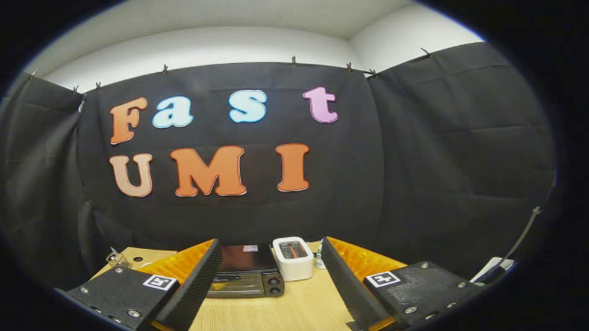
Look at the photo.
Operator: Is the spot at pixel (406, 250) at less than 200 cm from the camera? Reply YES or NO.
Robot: YES.
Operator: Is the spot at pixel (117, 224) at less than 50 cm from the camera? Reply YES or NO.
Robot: NO.
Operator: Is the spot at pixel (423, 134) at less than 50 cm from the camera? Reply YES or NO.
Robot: NO.
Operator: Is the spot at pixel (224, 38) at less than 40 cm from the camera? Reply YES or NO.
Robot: NO.
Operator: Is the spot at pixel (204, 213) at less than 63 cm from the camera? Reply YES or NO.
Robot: NO.
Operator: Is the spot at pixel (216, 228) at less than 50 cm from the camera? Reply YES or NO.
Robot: NO.
